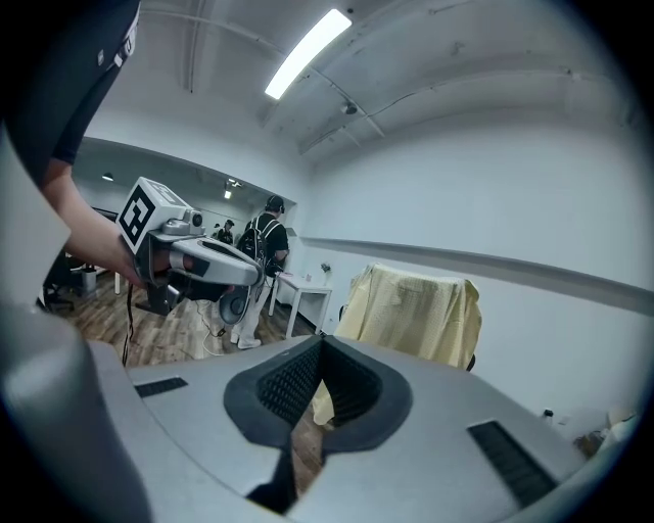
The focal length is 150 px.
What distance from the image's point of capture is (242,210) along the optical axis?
5.473 metres

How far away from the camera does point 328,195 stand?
2.509m

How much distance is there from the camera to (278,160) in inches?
99.97

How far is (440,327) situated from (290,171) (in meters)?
3.257

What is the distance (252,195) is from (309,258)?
4.291 meters

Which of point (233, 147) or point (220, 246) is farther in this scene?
point (233, 147)

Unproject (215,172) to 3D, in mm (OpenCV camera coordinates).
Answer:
(-1849, -1494, 2020)

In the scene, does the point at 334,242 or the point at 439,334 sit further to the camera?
the point at 334,242

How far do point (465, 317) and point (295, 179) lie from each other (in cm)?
323.7

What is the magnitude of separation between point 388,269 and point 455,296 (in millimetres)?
188

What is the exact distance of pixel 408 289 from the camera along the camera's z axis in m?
0.365

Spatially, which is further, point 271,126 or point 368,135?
point 271,126

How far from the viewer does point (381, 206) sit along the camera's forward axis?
168.5cm

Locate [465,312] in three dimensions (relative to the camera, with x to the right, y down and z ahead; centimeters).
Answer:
(36.1, 13.0, 31.4)

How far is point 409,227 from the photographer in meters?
1.409

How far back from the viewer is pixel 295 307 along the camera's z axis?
6.688 ft

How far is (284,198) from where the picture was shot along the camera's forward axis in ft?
9.281

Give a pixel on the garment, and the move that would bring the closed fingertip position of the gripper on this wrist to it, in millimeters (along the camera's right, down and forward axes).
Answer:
(415, 315), offset (230, 81, 244)
